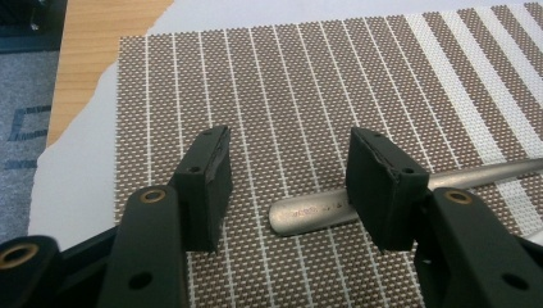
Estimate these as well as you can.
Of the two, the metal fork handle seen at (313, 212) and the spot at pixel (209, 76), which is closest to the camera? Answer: the metal fork handle seen at (313, 212)
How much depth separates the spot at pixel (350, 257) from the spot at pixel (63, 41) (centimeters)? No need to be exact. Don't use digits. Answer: six centimetres
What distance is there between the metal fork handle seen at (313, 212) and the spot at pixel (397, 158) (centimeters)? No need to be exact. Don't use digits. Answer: four centimetres
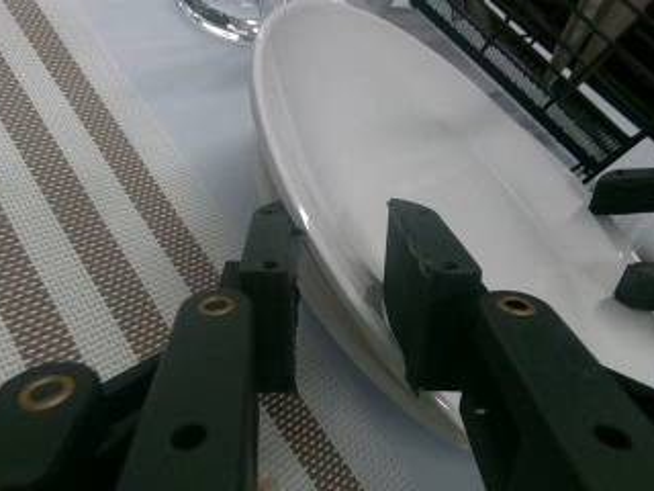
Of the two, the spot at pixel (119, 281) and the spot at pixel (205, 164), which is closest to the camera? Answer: the spot at pixel (119, 281)
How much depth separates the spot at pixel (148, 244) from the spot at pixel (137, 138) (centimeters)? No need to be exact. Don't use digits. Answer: two centimetres
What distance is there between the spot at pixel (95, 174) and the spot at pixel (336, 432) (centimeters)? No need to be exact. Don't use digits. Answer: eleven centimetres
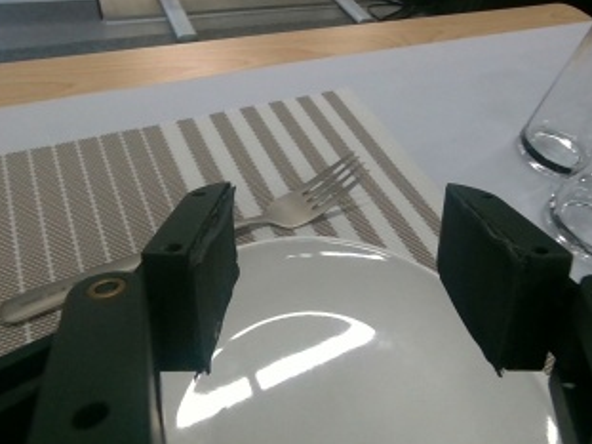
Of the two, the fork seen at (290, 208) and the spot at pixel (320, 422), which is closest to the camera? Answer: the spot at pixel (320, 422)
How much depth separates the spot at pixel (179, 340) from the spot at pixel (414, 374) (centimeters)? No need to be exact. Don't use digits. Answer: eleven centimetres
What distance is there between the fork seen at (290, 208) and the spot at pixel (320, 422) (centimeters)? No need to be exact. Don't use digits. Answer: twelve centimetres
